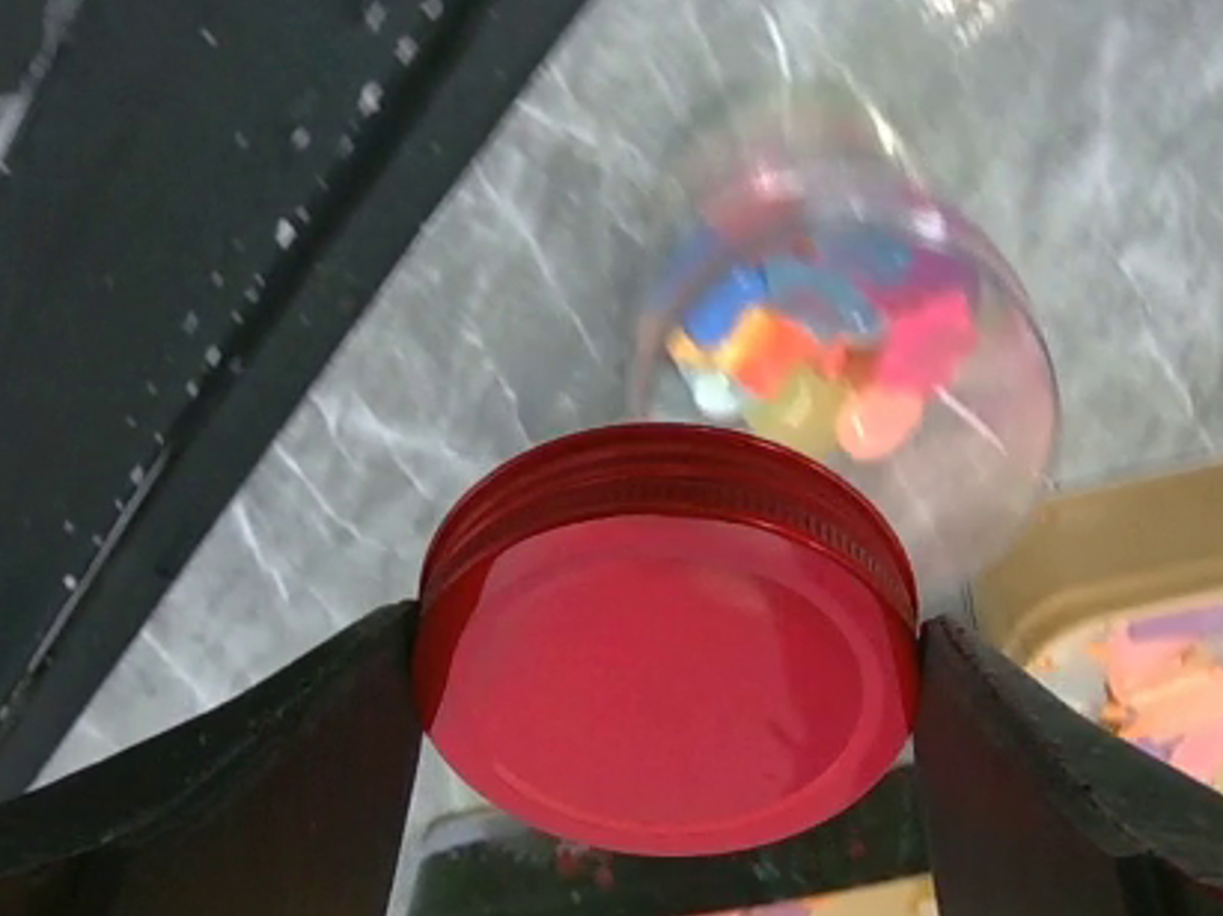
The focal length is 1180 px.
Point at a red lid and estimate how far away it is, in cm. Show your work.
Location: (668, 649)
Edges: (418, 640), (912, 640)
Apparent size = 912 − 418 = 494 px
True size ≈ 5.8 cm
Depth = focal length × true size ÷ apparent size = 1180 × 5.8 ÷ 494 = 13.9 cm
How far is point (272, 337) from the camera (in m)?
0.288
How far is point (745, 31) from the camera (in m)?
0.254
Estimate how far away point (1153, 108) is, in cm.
26.2
